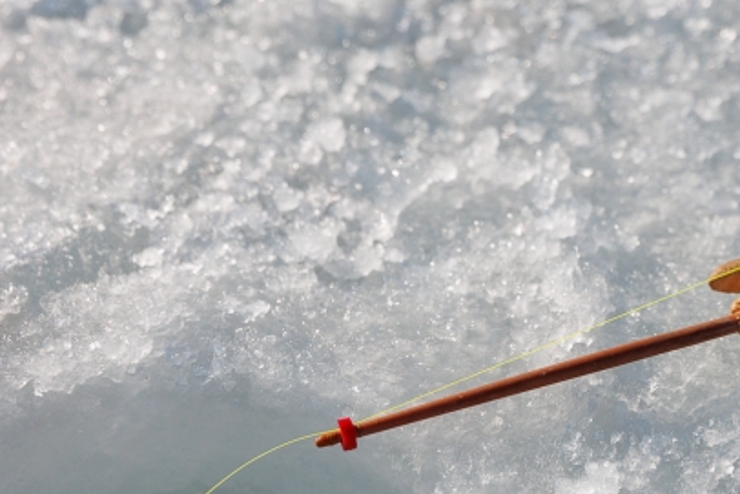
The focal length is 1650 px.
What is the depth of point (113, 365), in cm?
59.7
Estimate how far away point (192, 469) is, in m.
0.625
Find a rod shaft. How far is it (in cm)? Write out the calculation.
Position in the image: (544, 378)
Edge pixels: (314, 443), (737, 323)
Span in the image = √((737 - 314)² + (443 - 323)²) = 440 px
Physical span ≈ 14.9 cm
Distance from the camera = focal length · physical span / span in the image = 1650 · 14.9 / 440 = 55.9 cm
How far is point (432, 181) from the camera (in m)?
0.648
